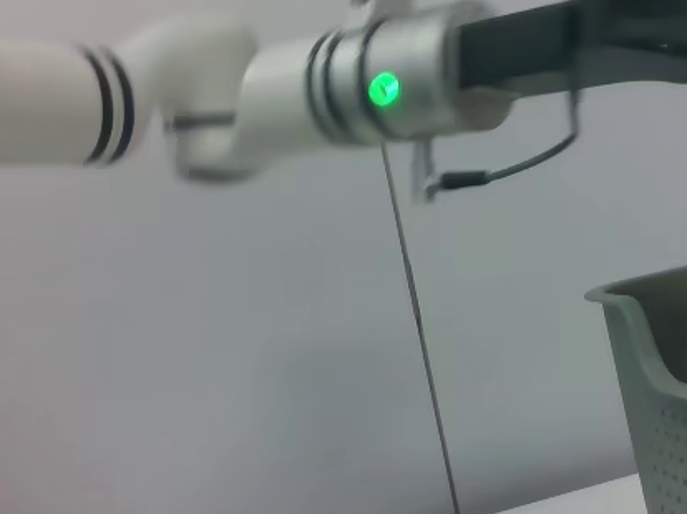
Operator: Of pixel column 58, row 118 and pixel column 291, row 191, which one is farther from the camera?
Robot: pixel column 291, row 191
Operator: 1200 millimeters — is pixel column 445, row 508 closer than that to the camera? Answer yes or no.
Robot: yes
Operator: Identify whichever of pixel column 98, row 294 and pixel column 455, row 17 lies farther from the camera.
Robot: pixel column 98, row 294
